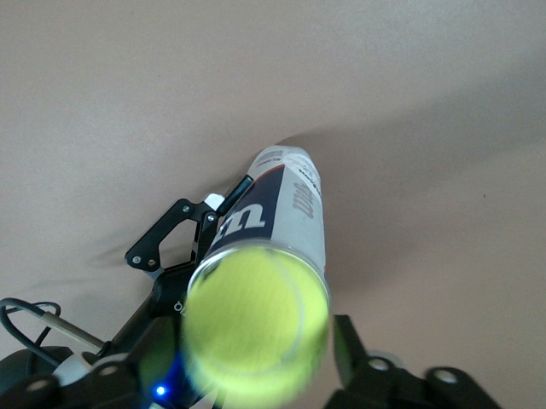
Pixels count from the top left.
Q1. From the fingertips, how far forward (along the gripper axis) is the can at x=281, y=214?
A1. 28 millimetres

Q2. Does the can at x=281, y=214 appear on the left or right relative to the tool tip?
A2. right

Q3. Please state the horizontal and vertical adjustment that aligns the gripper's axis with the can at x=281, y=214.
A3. right: 15 millimetres, then up: 52 millimetres

